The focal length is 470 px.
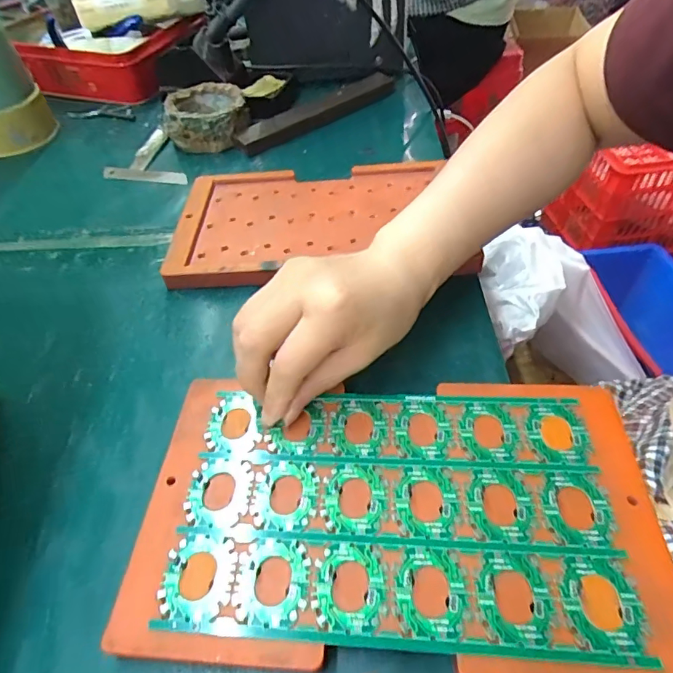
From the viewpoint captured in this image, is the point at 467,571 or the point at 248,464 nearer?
the point at 467,571

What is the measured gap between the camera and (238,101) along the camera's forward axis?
494mm

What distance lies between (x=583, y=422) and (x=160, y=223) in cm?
36.3

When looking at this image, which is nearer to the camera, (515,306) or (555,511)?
(555,511)

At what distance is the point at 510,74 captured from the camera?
1372 millimetres

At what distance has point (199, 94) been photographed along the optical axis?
1.691ft

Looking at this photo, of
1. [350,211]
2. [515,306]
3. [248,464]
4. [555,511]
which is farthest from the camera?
[515,306]

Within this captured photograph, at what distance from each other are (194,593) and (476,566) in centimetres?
12.5

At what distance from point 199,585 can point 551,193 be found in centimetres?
32.6

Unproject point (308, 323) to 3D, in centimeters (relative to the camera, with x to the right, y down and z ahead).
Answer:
(-1.4, -0.6, 23.1)

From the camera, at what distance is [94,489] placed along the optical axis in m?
0.258

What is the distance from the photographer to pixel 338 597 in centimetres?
20.3

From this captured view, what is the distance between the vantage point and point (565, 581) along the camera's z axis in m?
0.200

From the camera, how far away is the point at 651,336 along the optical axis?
1089 millimetres

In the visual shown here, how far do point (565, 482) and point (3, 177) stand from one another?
567 mm

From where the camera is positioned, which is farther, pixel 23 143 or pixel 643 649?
pixel 23 143

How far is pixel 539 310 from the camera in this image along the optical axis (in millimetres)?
662

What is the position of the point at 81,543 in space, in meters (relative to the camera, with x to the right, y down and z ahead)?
(-0.126, 0.102, 0.233)

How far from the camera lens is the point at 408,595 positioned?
201mm

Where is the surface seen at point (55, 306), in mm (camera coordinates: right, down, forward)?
(-212, -23, 355)

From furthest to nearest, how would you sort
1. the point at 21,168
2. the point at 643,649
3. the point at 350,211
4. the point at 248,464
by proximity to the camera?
the point at 21,168 > the point at 350,211 > the point at 248,464 > the point at 643,649

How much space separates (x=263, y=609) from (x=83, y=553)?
9.6cm
